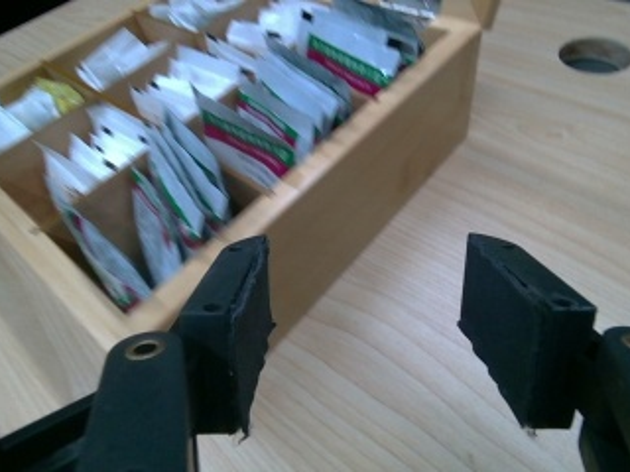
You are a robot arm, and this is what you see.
Which one is closer up, the spot at (378, 368) or the spot at (16, 176)?
the spot at (378, 368)
Which one is closer up, the spot at (229, 105) or the spot at (390, 441)?
the spot at (390, 441)
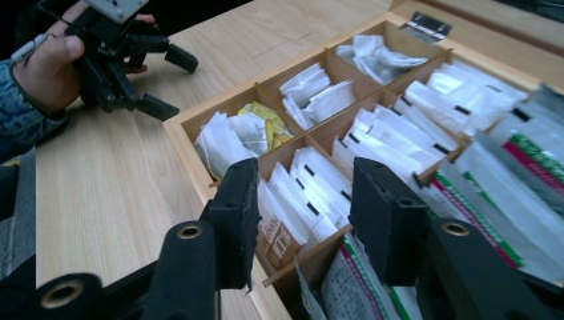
Which one is closer up, the spot at (190, 88) or the spot at (443, 182)?
the spot at (443, 182)
Which one is closer up, the spot at (405, 72) or the spot at (92, 191)?
the spot at (405, 72)
